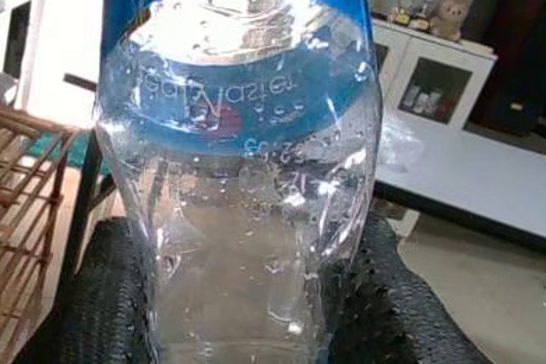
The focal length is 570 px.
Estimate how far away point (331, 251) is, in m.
0.081
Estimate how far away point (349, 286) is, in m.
0.082
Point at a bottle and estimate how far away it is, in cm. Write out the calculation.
Position in the image: (242, 166)
Endpoints: (126, 205), (367, 205)
Size in the image = 367 - 126 = 241 px
Physical size ≈ 3.7 cm
Depth = focal length × physical size / size in the image = 570 × 3.7 / 241 = 8.8 cm
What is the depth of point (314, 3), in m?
0.085
